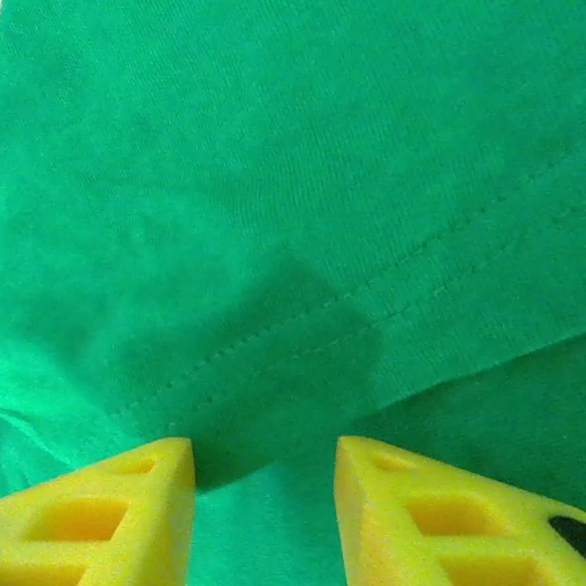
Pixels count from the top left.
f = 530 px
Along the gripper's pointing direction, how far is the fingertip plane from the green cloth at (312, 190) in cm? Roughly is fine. Around 2 centimetres.
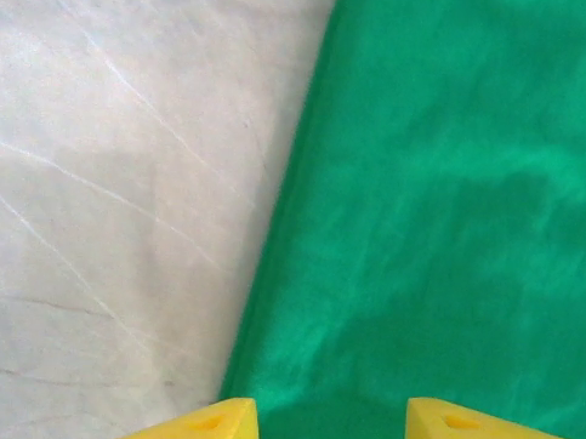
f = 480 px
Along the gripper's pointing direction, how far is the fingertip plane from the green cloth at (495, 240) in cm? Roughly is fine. Around 7 centimetres.
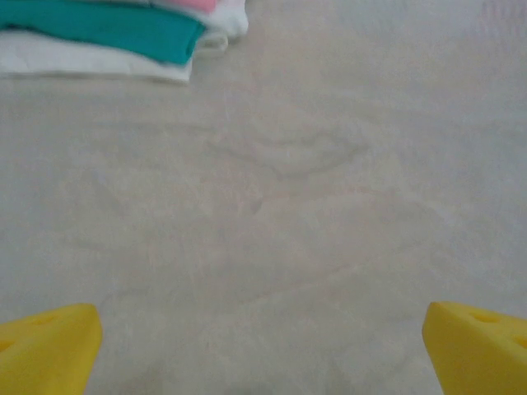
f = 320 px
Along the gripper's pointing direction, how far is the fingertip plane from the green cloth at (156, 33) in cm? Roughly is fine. Around 17 centimetres.
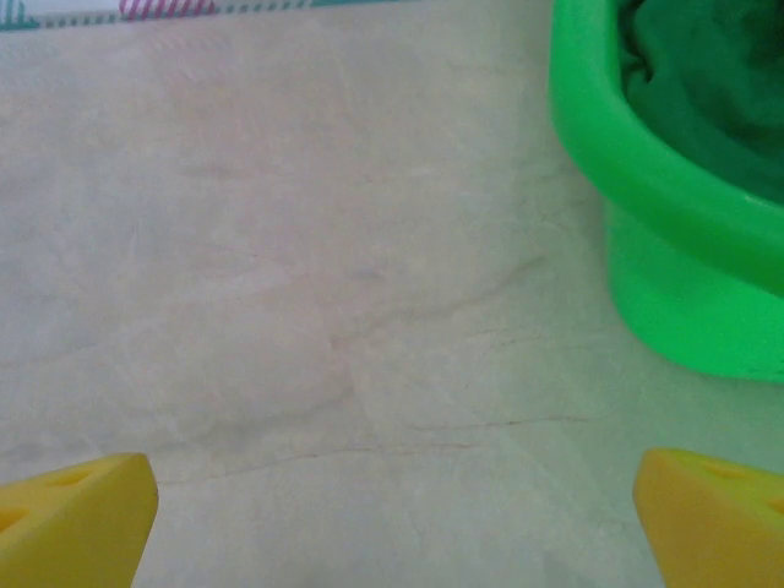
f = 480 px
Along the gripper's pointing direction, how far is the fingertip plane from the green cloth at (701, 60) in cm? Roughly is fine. Around 19 centimetres.
